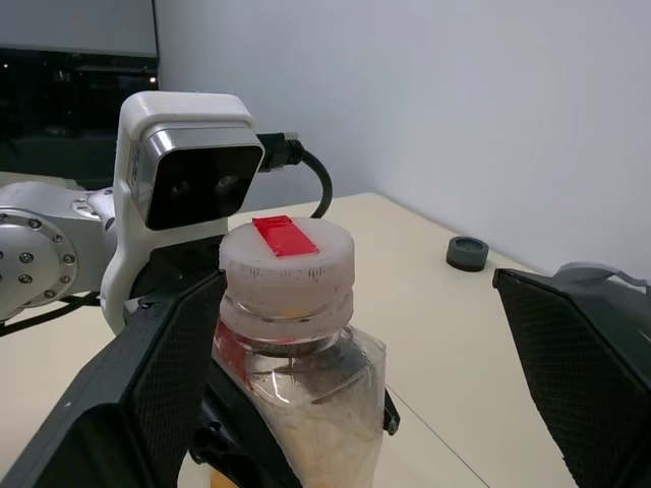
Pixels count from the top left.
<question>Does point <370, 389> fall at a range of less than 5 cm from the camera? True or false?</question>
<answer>False</answer>
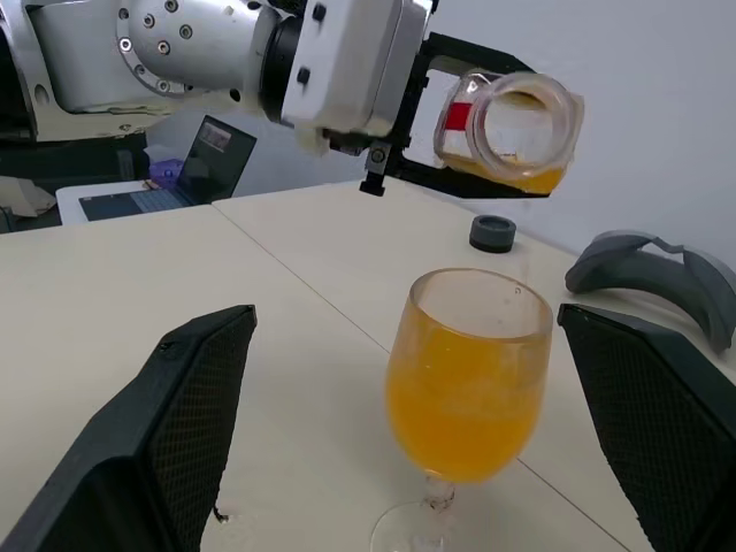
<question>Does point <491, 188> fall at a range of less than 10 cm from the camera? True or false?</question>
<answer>False</answer>
